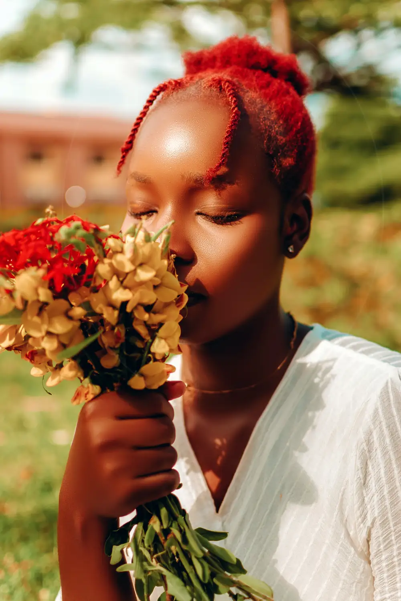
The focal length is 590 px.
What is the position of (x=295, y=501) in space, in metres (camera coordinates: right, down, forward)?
(0.27, 0.56, 1.67)

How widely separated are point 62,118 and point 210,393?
1529 centimetres

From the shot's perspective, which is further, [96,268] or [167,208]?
[167,208]

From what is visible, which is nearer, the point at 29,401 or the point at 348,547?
the point at 348,547

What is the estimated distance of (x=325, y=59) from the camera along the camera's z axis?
689 centimetres

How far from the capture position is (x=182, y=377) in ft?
6.98

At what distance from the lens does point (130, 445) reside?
1375 mm

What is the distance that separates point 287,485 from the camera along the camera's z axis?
1.70 m

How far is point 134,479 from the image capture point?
1.37 m

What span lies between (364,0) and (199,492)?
8.13 metres

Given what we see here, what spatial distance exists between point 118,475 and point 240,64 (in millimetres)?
1316

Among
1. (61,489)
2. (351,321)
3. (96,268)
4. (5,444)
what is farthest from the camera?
(351,321)

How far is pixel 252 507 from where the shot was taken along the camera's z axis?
1.72 meters

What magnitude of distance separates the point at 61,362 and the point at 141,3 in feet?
30.1

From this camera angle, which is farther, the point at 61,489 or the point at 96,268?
the point at 61,489

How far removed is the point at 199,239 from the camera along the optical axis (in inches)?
60.9

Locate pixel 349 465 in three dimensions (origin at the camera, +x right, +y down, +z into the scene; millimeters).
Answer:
(402, 445, 1603)

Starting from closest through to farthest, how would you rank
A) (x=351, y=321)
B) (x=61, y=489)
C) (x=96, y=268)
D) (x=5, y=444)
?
(x=96, y=268) < (x=61, y=489) < (x=5, y=444) < (x=351, y=321)

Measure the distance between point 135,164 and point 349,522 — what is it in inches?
44.7

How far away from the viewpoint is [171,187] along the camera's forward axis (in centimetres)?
156

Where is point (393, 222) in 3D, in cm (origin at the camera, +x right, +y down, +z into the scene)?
(225, -91, 692)

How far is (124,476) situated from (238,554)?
527 millimetres

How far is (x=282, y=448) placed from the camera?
1.74m
